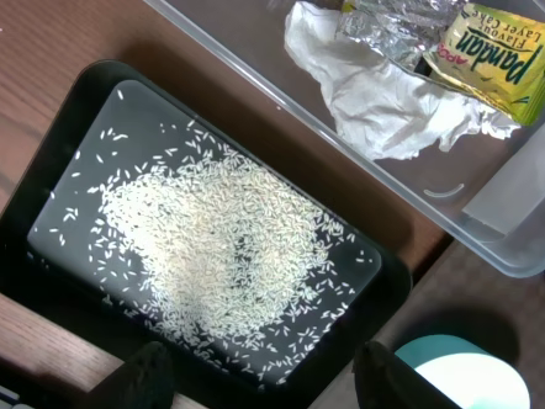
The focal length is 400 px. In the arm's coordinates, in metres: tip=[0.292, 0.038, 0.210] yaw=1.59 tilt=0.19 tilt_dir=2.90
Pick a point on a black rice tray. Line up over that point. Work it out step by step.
Black rice tray: at (126, 134)
Going straight down, the gripper lands at: (244, 189)
Gap right in the picture ≈ -0.086 m
Gap up in the picture ≈ 0.040 m
Picture right, in the arm's axes = (cos(yaw), sin(yaw)) = (cos(1.59), sin(1.59)) = (-0.019, 1.000)
Picture up, in the arm's axes = (-sin(yaw), cos(yaw)) = (-1.000, -0.019)
Move = gap right * picture right + gap up * picture up = -0.086 * (-0.019, 1.000) + 0.040 * (-1.000, -0.019) = (-0.038, -0.087) m
Target = tip + move = (0.292, 0.038) + (-0.038, -0.087) = (0.254, -0.049) m
Length of the move = sqrt((-0.038)^2 + (-0.087)^2) = 0.095 m
Already lined up (within 0.02 m)? 0.095 >= 0.02, so no
